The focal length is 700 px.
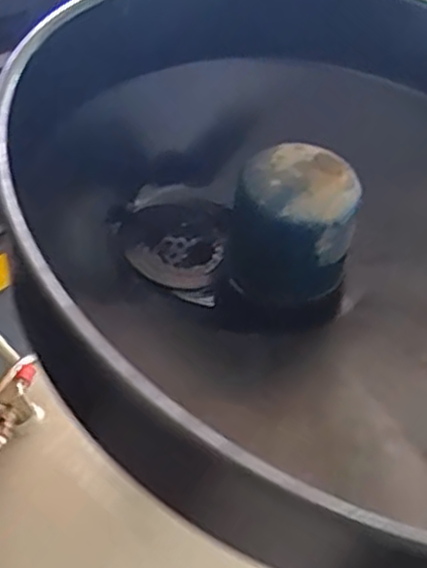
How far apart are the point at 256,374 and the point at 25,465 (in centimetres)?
42.1

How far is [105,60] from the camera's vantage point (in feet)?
2.397

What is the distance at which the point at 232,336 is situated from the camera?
0.432 meters

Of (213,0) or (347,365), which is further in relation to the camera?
(213,0)

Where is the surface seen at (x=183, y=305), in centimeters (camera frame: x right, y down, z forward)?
(-1.9, 1.4, 45.1)

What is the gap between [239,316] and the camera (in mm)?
453

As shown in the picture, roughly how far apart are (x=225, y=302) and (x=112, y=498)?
0.356 meters

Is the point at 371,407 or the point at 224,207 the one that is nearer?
the point at 371,407

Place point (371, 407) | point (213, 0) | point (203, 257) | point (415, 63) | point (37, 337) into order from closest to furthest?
point (37, 337) < point (371, 407) < point (203, 257) < point (415, 63) < point (213, 0)

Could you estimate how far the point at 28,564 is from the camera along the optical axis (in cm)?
73.3

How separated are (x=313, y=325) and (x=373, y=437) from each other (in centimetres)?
9.4

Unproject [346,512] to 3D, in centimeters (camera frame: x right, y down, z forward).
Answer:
(4.3, 7.3, 23.5)

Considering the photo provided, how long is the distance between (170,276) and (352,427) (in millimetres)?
157

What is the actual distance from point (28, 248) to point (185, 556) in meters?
0.514

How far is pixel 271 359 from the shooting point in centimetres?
42.3

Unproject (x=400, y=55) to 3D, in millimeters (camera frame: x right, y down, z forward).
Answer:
(146, -178, 535)

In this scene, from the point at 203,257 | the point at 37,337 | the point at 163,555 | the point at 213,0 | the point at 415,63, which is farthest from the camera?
the point at 163,555

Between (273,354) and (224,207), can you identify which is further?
(224,207)

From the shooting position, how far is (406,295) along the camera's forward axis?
1.539ft

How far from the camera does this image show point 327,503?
23.6cm

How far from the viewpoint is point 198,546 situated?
707mm

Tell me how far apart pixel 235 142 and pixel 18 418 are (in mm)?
336

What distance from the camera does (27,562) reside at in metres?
0.734
